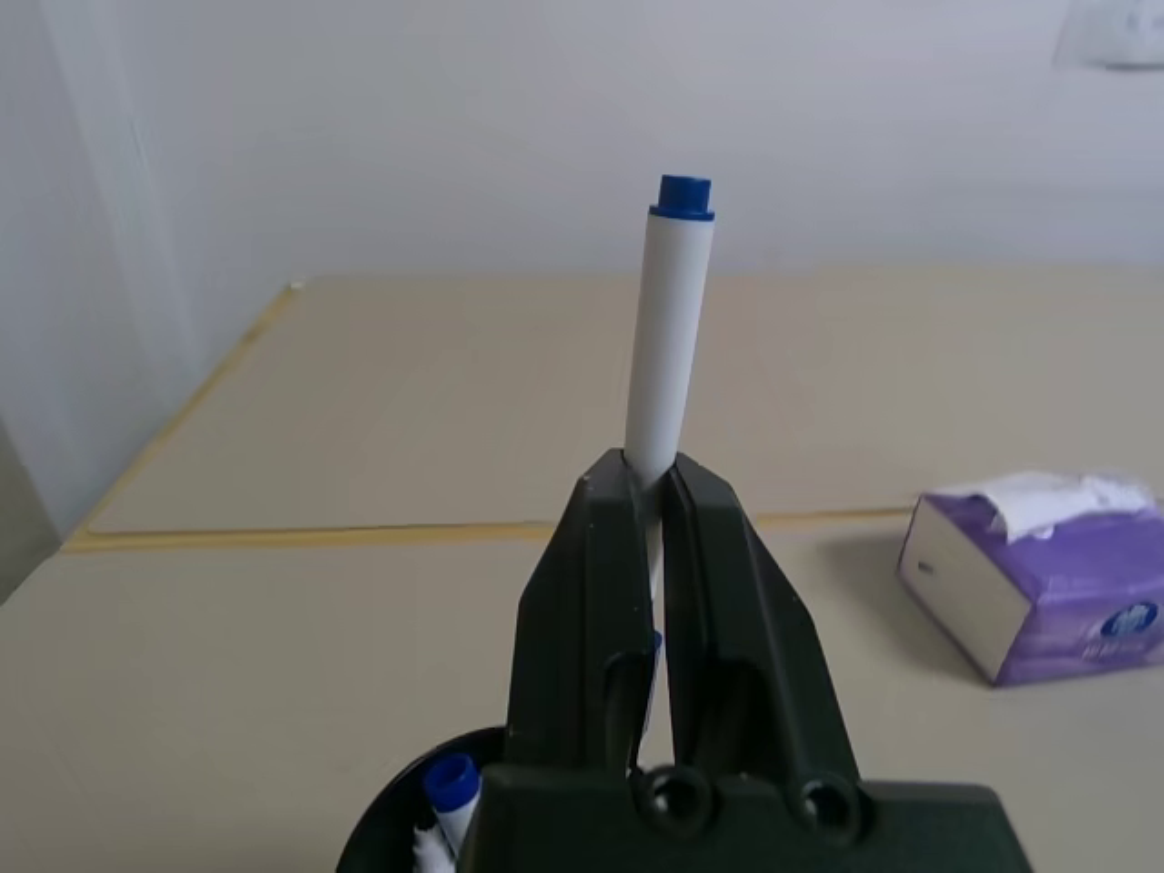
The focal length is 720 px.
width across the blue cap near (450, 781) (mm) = 12
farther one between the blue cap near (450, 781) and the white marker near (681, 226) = blue cap
